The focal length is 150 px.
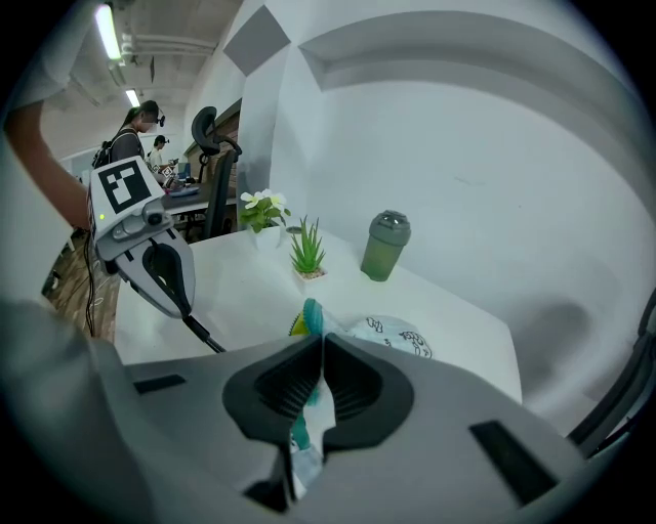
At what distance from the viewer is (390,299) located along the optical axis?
0.30 metres

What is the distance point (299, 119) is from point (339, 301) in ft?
2.21

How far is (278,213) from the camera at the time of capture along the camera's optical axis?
32.3 centimetres

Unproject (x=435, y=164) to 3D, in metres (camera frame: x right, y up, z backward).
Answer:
(0.306, 0.267, -0.343)

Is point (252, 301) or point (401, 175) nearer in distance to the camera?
point (252, 301)

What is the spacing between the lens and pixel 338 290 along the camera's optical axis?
30.5 cm

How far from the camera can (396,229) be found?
0.28 metres

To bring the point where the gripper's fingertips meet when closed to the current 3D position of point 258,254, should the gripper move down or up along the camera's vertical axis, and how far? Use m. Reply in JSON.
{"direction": "up", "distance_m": 0.064}

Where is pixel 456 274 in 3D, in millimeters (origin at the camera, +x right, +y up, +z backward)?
(397, -50, -390)

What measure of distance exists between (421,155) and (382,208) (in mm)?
206

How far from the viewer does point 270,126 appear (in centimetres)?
45.3

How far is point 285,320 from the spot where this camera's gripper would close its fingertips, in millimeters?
135

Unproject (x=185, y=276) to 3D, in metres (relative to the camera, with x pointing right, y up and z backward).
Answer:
(-0.173, -0.022, -0.149)

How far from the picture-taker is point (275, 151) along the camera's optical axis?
19.44 inches

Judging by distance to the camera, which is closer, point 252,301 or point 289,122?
point 252,301

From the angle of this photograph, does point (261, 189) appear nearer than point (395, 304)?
No

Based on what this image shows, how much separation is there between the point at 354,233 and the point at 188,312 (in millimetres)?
551

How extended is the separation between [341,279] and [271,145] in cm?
54.5

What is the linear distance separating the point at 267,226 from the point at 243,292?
0.16 m

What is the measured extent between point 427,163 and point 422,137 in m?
0.08

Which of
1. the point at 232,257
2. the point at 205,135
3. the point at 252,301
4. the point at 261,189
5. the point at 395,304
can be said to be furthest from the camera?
the point at 261,189

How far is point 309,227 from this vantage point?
589 mm

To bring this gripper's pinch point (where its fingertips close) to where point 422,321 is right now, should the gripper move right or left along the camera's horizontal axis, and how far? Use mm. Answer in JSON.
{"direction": "right", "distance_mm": 191}

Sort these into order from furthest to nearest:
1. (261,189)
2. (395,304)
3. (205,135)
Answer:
(261,189), (205,135), (395,304)

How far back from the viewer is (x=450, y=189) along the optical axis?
13.44 inches

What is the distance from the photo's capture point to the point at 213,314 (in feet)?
0.66

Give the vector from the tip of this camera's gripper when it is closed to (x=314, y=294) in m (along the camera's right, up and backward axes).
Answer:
(-0.017, -0.013, -0.175)
